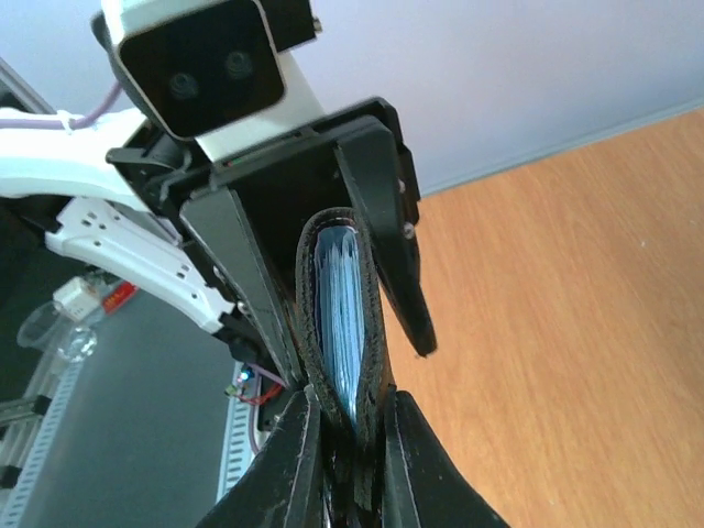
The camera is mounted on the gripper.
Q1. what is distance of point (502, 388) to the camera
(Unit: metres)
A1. About 0.473m.

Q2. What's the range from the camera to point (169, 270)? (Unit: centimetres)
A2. About 46.3cm.

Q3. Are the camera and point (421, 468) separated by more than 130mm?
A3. No.

